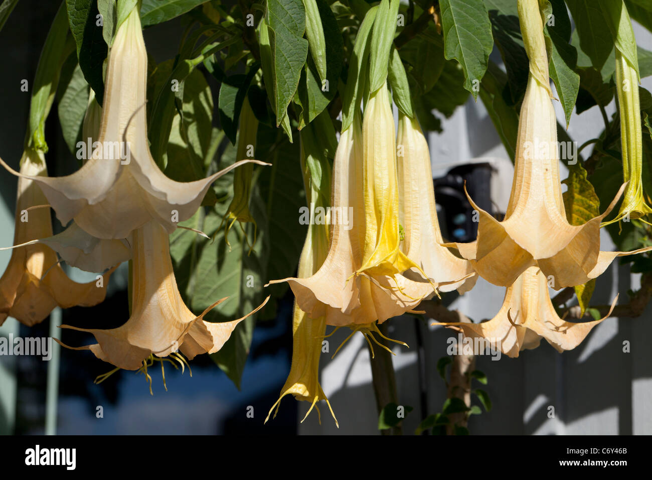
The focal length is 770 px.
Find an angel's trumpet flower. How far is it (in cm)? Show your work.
Location: (362, 232)
Opposite edges: (356, 326), (382, 87)
Size in the image = √((382 − 356)² + (326 − 87)²) = 240 px
True size ≈ 18.2 cm
Distance = focal length × true size ÷ size in the image = 770 × 18.2 ÷ 240 = 58.4 cm
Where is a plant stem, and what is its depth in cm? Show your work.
Location: (384, 379)
Opposite edges: (378, 326), (390, 434)
Size in the image = √((390 − 378)² + (434 − 326)²) = 109 px
True size ≈ 12.4 cm
Distance = focal length × true size ÷ size in the image = 770 × 12.4 ÷ 109 = 87.6 cm
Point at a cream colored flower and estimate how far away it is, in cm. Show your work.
Location: (157, 312)
Opposite edges: (137, 369), (161, 226)
Size in the image = √((161 − 137)² + (369 − 226)²) = 145 px
True size ≈ 11.1 cm
Distance = focal length × true size ÷ size in the image = 770 × 11.1 ÷ 145 = 58.9 cm
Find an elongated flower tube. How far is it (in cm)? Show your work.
Location: (301, 319)
Opposite edges: (304, 418), (309, 126)
Size in the image = √((309 − 304)² + (418 − 126)²) = 292 px
True size ≈ 24.3 cm
Distance = focal length × true size ÷ size in the image = 770 × 24.3 ÷ 292 = 64.1 cm
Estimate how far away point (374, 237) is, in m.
0.575
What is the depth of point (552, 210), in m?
0.553
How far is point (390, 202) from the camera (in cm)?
58.2
